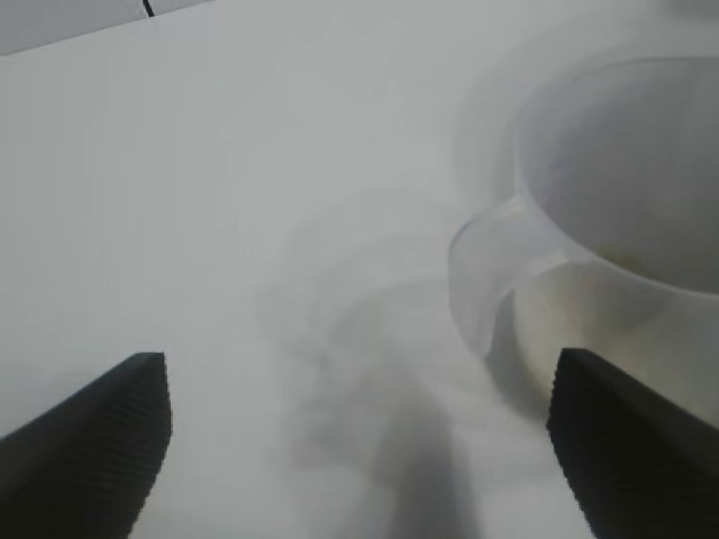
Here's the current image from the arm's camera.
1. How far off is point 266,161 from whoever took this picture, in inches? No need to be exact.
10 in
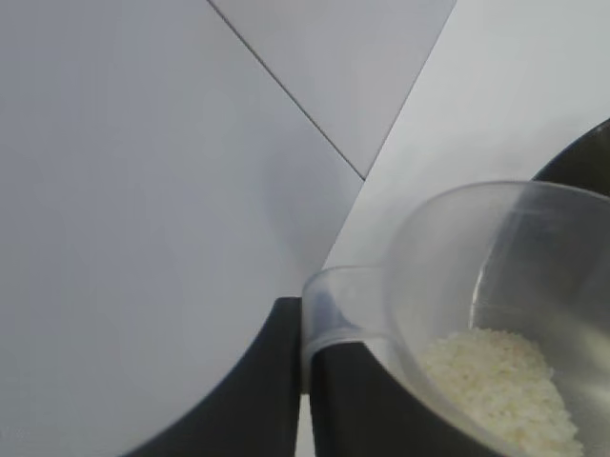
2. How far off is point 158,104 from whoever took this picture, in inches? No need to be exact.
13 in
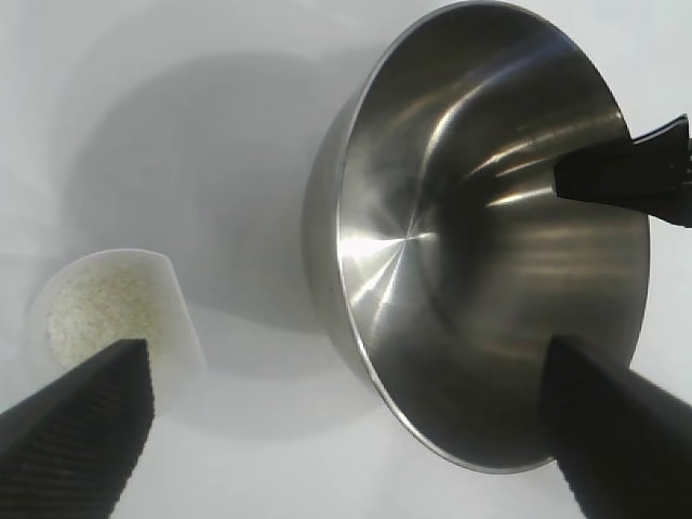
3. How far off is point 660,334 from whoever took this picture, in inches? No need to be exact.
19 in
